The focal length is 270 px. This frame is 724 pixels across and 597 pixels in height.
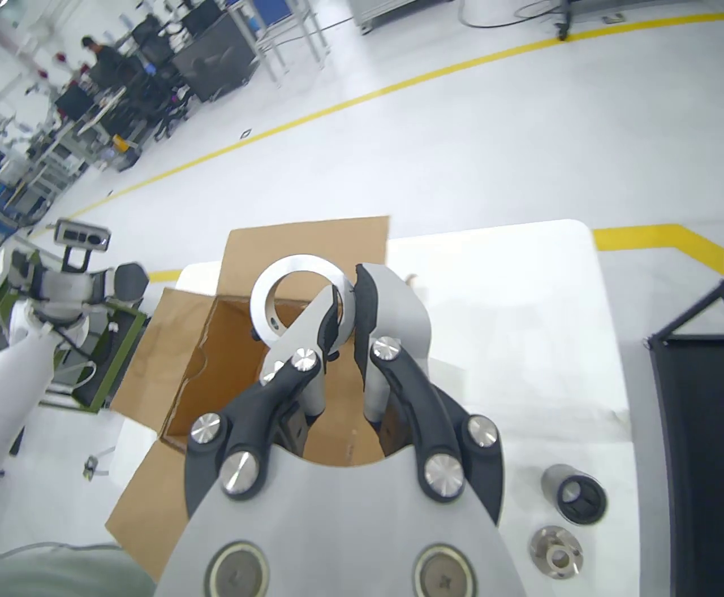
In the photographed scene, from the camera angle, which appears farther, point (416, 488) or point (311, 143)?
point (311, 143)

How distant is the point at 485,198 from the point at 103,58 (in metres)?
4.61

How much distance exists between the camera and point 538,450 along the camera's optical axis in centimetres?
32.9

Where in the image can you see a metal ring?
(262, 317)

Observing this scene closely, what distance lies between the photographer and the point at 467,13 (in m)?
1.96

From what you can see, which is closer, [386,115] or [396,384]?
[396,384]

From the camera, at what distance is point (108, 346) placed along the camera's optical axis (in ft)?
5.00

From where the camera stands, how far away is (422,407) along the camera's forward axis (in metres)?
0.07

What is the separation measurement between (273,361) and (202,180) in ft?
9.41

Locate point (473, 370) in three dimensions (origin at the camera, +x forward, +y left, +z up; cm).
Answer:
(40.2, -18.8, -12.7)

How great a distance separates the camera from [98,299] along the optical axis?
13.55 inches

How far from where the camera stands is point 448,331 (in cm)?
44.0

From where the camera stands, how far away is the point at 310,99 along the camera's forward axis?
231.6 cm

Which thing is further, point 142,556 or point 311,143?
point 311,143

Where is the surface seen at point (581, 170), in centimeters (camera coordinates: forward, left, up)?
(103.8, -96.1, 48.5)

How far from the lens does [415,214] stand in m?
1.30

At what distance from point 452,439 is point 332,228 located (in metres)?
0.34

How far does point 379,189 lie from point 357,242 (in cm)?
123.0
